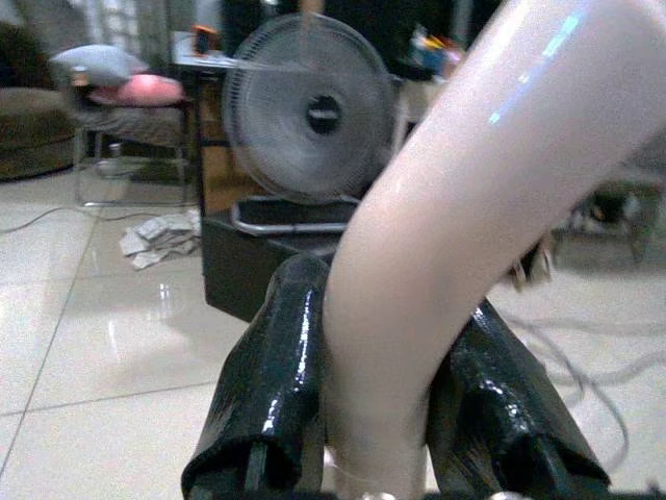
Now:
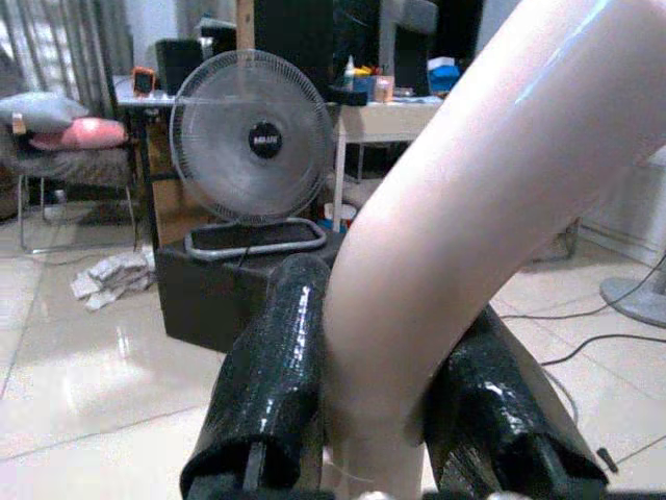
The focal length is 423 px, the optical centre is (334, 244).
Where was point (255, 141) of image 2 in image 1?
[312, 113]
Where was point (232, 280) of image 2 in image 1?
[275, 257]
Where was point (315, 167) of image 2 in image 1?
[374, 144]
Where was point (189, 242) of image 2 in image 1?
[235, 213]
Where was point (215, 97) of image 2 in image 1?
[274, 63]
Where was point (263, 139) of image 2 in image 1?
[320, 112]
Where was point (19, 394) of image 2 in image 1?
[65, 345]
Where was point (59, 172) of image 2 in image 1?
[115, 128]
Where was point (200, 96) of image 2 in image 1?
[259, 61]
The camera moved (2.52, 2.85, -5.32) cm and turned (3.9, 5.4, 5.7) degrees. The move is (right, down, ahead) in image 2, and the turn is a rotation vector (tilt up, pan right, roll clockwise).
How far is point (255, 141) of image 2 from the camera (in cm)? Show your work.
Match in image 1: (312, 113)
Lens distortion: small
Corrected for the turn = (312, 113) rotated by (-3.9, -5.4, -5.7) degrees = (261, 147)
Parallax in x = 261 - 255 = 6 px, too small to triangulate
Depth by eye ≈ 102.2 cm
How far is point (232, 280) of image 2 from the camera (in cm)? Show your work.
Match in image 1: (275, 257)
Lens distortion: small
Corrected for the turn = (275, 257) rotated by (-3.9, -5.4, -5.7) degrees = (236, 294)
Parallax in y = 294 - 280 = 14 px
Pixels from centre = 294 - 244 = 50 px
Depth = (focal length · move down - pixels from centre · move ahead) / parallax = (423 · 2.85 - 50 · (-5.32)) / 14 = (1205.55 - (-266)) / 14 = 1471.55 / 14 = 105.1 cm
